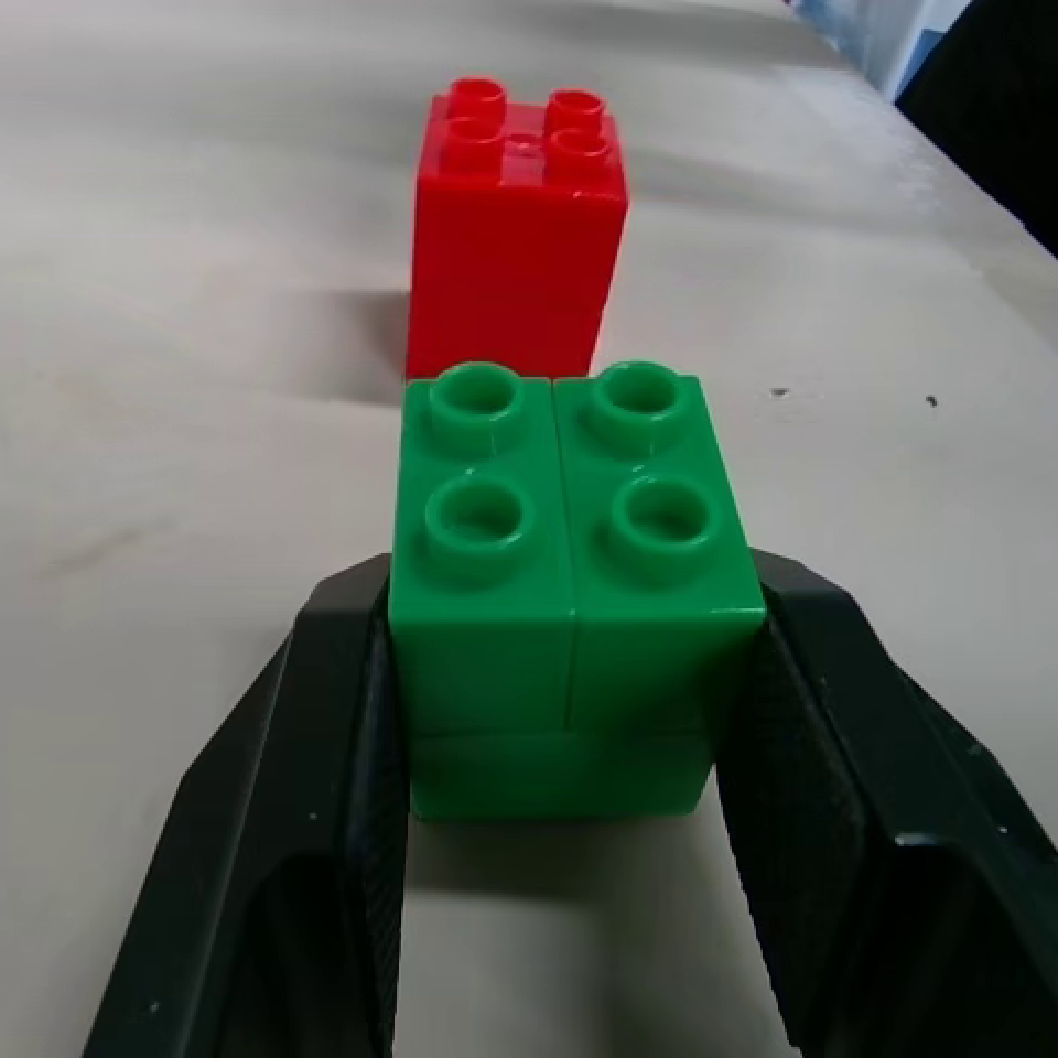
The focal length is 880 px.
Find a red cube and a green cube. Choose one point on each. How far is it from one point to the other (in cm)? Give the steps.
Red cube: pixel (516, 223), depth: about 12.3 cm
Green cube: pixel (560, 583), depth: about 7.5 cm
Offset in the image plane: about 4.8 cm
Depth offset = 12.3 - 7.5 = 4.8 cm
Total distance = sqrt(offset in the image plane^2 + depth offset^2) = sqrt(4.8^2 + 4.8^2) = 6.8 cm
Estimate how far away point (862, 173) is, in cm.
22.9
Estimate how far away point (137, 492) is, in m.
0.120
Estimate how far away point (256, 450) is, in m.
0.128
